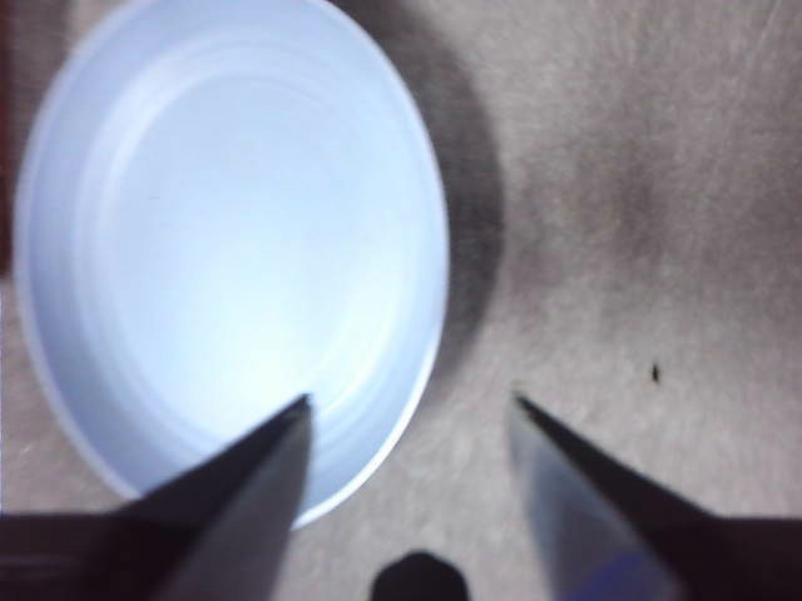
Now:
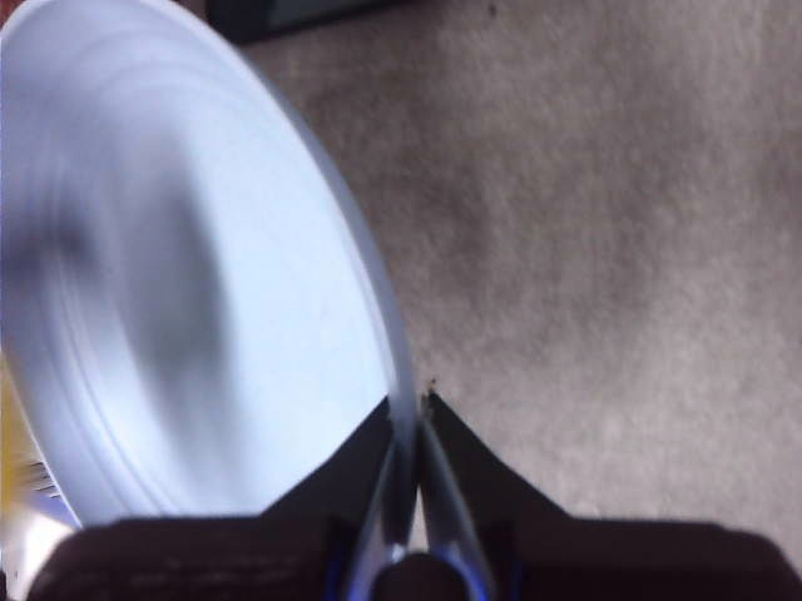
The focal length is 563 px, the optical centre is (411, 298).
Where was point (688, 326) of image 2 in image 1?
[543, 346]
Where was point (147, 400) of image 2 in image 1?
out of view
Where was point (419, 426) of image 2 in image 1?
on the gripper
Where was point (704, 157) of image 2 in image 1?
[570, 168]
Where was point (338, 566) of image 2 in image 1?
on the gripper
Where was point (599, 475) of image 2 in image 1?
[448, 495]
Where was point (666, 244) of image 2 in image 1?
[526, 259]
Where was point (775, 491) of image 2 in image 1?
hidden
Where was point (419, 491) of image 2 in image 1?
on the gripper
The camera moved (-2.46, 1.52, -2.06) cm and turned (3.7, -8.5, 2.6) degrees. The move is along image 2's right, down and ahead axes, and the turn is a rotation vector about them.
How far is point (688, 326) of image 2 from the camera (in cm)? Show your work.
Match in image 1: (543, 346)
Lens distortion: small
Without the rotation = (543, 346) rotated by (-3.7, 8.5, -2.6) degrees = (639, 378)
Disparity in y = 378 − 326 = 52 px
Pixels from centre = 378 − 298 = 80 px
Depth = (focal length × move down − pixels from centre × move ahead) ÷ disparity = (563 × 1.52 − 80 × (-2.06)) ÷ 52 = (855.76 − (-164.8)) ÷ 52 = 1020.56 ÷ 52 = 19.6 cm
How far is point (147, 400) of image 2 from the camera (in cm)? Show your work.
Match in image 1: out of view, so can't triangulate
Depth by eye ≈ 20.4 cm
